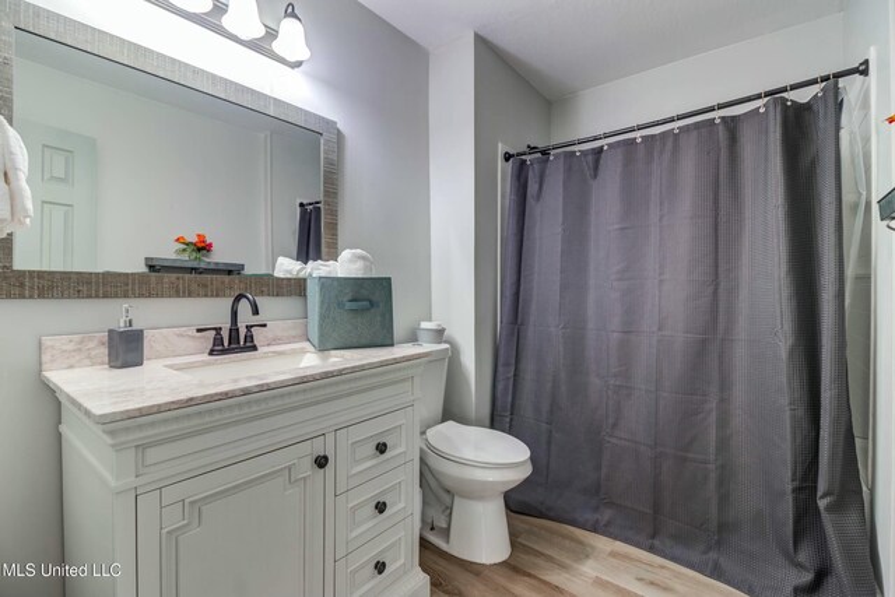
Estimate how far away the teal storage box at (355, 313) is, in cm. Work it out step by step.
Edges: (306, 312), (393, 312)
Physical size ≈ 32.0 cm
Size in pixels = 393 − 306 = 87 px
Focal length ≈ 400 px
Distance from the camera = focal length × physical size ÷ size in pixels = 400 × 32.0 ÷ 87 = 147.1 cm
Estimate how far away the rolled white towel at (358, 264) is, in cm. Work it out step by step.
Edges: (336, 262), (373, 262)
Physical size ≈ 14.1 cm
Size in pixels = 373 − 336 = 37 px
Distance from the camera = focal length × physical size ÷ size in pixels = 400 × 14.1 ÷ 37 = 152.4 cm
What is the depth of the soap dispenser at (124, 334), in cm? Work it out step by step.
Edges: (124, 303), (126, 368)
Physical size ≈ 17.2 cm
Size in pixels = √((126 − 124)² + (368 − 303)²) = 65 px
Distance from the camera = focal length × physical size ÷ size in pixels = 400 × 17.2 ÷ 65 = 105.8 cm
